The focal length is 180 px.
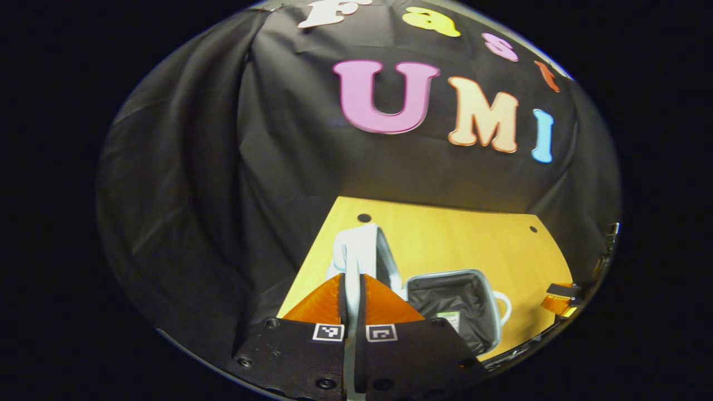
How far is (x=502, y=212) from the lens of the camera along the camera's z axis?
0.686 meters

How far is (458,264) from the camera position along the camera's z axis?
1.553ft

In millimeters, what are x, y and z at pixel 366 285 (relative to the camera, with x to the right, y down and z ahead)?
(7, 66, 115)

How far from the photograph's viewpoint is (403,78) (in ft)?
1.320

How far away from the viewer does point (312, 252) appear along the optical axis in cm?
52.5

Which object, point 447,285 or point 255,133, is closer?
point 447,285

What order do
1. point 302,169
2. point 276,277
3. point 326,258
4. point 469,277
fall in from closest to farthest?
point 469,277, point 326,258, point 302,169, point 276,277

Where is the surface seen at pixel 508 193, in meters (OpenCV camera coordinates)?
(0.713, -0.056, 0.608)

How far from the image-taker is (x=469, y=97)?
398mm

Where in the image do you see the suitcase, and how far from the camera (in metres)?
(454, 312), 0.314 metres

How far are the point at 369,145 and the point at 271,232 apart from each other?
67.5 cm

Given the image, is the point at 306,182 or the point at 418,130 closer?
the point at 418,130

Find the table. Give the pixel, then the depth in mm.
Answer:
(445,239), 570 mm

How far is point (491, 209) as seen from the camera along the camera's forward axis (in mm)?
682

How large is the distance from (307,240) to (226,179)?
1.914 feet

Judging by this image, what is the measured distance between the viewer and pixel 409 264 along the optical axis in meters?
0.490

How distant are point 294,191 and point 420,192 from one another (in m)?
0.539

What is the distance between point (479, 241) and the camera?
548mm

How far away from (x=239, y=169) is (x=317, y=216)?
449 mm

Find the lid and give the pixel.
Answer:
[362, 250]

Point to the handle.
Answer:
[504, 309]
